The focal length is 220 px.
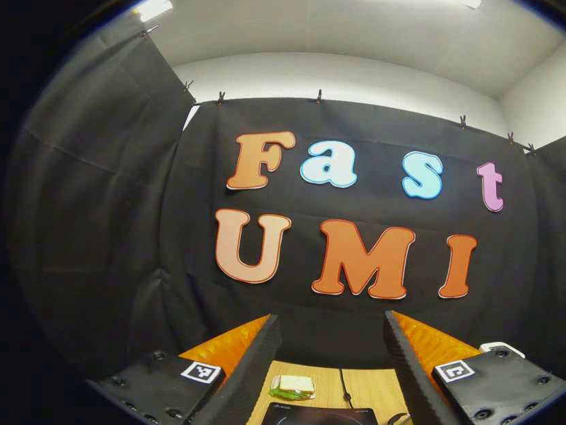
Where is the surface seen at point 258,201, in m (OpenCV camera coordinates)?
(-0.098, -0.049, 0.860)

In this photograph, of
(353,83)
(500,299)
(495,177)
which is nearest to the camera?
(500,299)

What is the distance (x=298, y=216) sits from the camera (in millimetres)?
806

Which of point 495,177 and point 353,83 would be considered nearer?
point 495,177

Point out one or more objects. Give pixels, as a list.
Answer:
- sandwich (293,386)

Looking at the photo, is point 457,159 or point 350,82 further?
point 350,82

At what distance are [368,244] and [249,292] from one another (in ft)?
1.64

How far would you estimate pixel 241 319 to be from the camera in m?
0.80

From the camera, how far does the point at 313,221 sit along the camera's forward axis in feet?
2.59

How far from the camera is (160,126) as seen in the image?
880mm

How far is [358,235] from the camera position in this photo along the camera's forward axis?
0.74 metres

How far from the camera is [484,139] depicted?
69.8 cm

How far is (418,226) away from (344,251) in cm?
30.3

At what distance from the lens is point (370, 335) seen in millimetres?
678

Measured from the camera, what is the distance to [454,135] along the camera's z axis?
2.424ft

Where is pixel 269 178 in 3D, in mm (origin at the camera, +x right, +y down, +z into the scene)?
(-55, -156, 874)

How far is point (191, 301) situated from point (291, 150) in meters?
0.86

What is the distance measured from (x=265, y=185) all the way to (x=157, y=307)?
0.75 m
